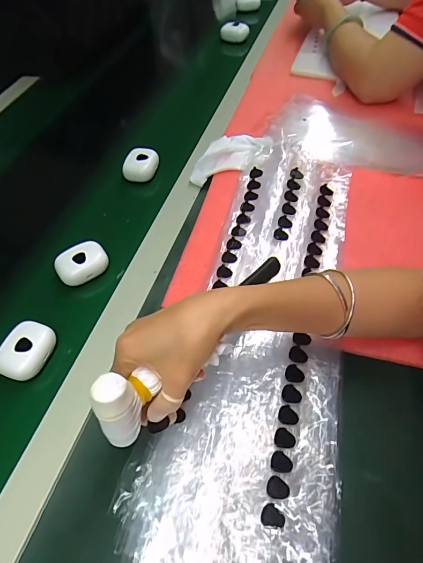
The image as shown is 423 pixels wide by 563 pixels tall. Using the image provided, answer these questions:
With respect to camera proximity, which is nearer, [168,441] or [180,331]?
[180,331]

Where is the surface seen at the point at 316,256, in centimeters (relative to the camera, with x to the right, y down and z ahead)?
(11.8, -2.8, 42.6)

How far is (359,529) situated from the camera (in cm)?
29.3

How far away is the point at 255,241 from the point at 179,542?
0.970 ft

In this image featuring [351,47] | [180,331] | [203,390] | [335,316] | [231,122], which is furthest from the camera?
[231,122]

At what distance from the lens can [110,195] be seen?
522 millimetres

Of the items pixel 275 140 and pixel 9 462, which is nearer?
pixel 9 462

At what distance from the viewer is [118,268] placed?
484mm

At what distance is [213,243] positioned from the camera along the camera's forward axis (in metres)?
0.446

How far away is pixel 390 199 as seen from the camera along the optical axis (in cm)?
48.2

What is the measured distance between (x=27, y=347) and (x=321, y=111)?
0.542m

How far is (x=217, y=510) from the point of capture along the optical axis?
290 millimetres

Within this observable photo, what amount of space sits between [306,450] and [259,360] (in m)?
0.087

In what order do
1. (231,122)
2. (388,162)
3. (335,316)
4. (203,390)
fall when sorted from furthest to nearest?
1. (231,122)
2. (388,162)
3. (203,390)
4. (335,316)

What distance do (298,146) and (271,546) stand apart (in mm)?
457

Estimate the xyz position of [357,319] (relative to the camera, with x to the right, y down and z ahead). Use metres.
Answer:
(0.128, 0.033, 0.333)

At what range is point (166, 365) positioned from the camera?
0.265 metres

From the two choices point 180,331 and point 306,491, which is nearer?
point 180,331

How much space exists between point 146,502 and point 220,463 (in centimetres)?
6.6

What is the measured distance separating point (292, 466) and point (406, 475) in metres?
0.094

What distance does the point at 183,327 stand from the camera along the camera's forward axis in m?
0.262

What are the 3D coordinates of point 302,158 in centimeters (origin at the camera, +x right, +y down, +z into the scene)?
(12.0, -16.4, 49.6)

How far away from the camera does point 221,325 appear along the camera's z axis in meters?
0.265
